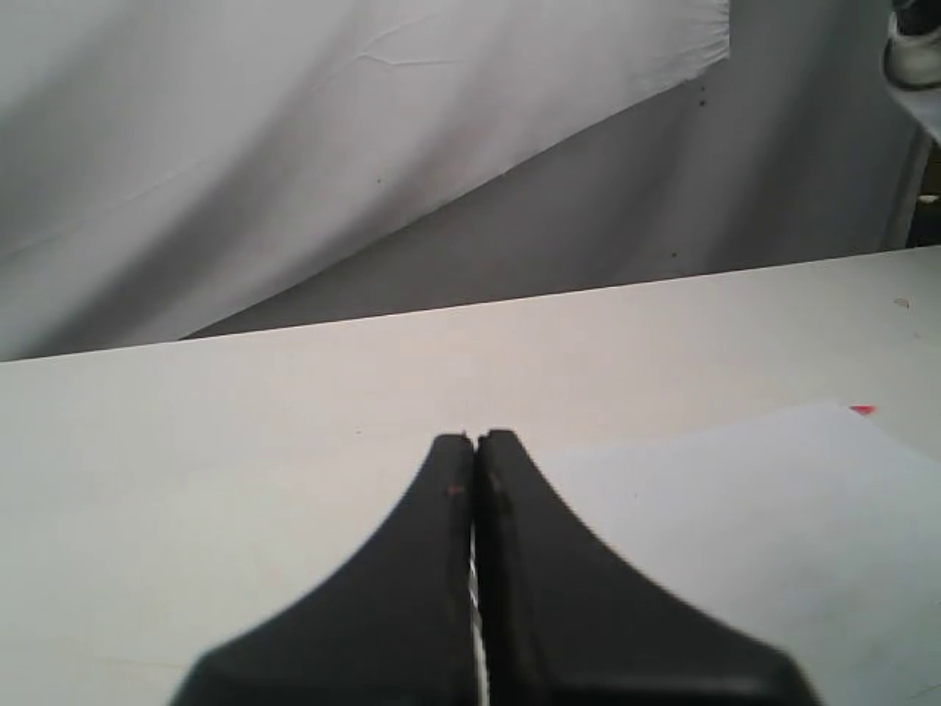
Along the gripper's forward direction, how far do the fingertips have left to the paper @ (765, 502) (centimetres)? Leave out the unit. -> 27.6
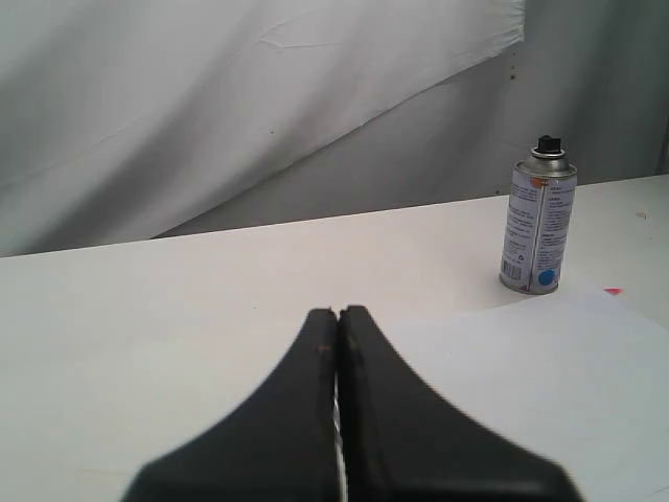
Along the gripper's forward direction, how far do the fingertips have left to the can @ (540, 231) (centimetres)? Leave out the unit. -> 37.5
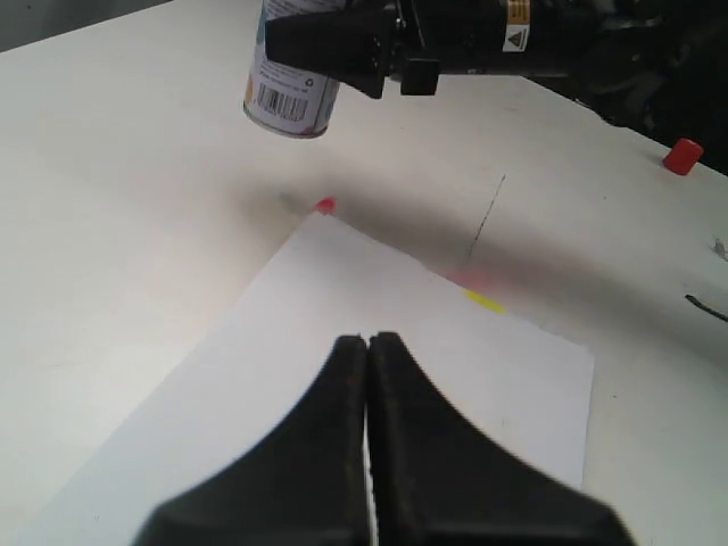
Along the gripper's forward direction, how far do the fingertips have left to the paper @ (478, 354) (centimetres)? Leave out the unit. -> 23.0
